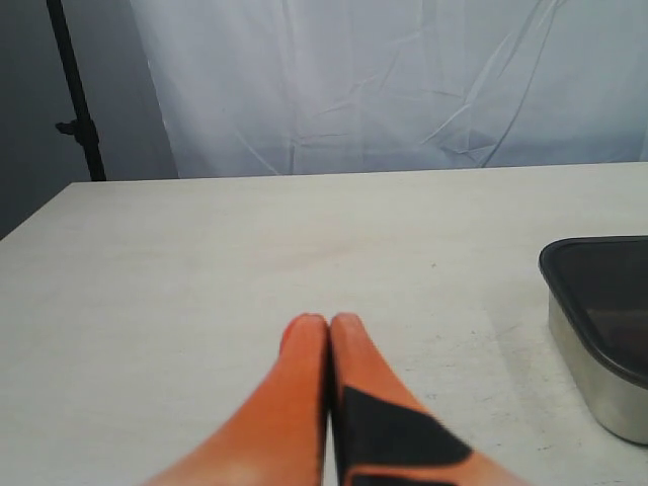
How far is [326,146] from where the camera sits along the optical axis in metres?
0.75

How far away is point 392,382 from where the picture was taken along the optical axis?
86 millimetres

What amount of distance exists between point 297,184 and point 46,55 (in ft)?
1.55

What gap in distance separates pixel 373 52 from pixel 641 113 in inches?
15.06

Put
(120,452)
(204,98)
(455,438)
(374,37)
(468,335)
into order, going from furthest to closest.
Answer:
1. (204,98)
2. (374,37)
3. (468,335)
4. (120,452)
5. (455,438)

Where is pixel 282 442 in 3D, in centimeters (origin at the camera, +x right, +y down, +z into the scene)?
(-0.5, 3.0, 6.8)

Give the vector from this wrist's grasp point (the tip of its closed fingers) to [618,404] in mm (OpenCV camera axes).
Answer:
(173, 77, 178)

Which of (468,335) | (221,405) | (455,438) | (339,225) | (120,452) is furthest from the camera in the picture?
(339,225)

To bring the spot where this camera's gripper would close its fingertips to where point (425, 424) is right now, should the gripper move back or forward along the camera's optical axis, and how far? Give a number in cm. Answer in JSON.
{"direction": "back", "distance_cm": 4.7}

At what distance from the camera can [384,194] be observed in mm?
627

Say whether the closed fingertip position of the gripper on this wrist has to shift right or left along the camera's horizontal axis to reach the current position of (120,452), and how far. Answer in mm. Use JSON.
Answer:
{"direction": "left", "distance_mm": 131}

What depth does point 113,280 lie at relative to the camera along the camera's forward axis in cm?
49.2

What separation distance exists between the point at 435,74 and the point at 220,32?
0.992 ft

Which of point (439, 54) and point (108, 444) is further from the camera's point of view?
point (439, 54)

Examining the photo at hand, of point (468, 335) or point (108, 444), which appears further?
point (468, 335)

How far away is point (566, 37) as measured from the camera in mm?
656

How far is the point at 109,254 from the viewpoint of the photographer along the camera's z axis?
21.08 inches

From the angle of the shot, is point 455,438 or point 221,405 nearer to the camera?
point 455,438

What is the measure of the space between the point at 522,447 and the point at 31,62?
33.90 inches

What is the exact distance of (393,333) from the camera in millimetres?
404

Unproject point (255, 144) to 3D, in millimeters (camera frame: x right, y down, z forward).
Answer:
(-102, -117, 764)

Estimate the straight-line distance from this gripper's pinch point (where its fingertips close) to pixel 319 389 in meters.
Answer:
0.04

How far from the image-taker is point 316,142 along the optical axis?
75.1cm

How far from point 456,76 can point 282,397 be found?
678 mm

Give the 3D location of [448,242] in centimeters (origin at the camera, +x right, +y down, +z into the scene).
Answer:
(13.1, 2.3, 52.2)

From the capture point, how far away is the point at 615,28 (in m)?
0.65

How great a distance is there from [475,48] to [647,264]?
15.96 inches
